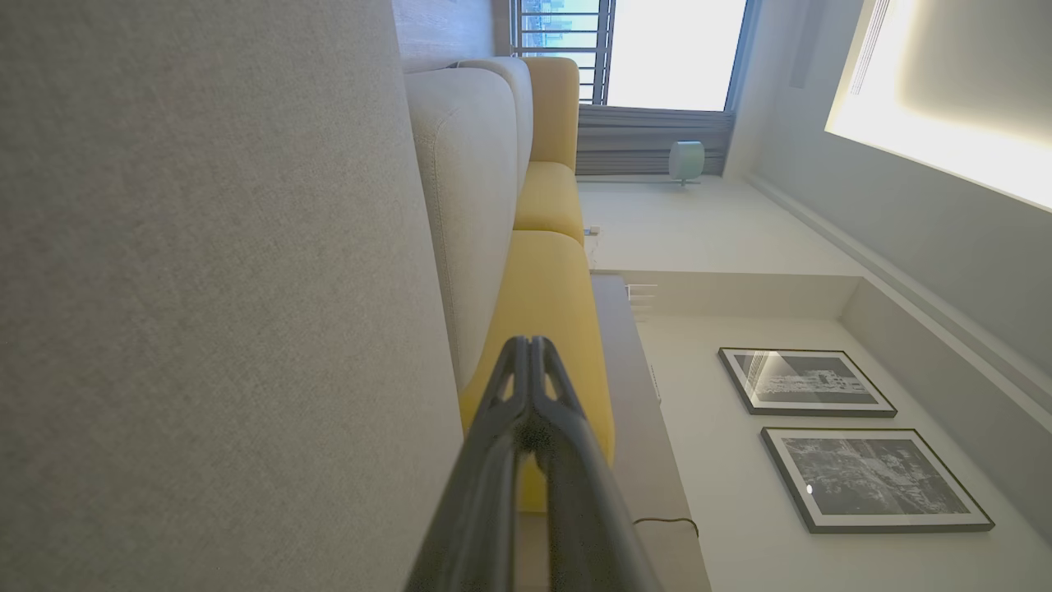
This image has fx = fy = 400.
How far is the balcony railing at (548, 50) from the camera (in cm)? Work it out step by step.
Actual span ~ 84.8 cm
Edge pixels: (513, 50), (611, 52)
Span in pixels = sqrt((611 - 513)**2 + (52 - 50)**2) = 98 px
Distance = focal length * actual span / span in pixels = 400 * 84.8 / 98 = 346.1 cm
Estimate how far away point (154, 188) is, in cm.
12.6
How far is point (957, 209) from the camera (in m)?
1.839
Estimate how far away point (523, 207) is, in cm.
193.8
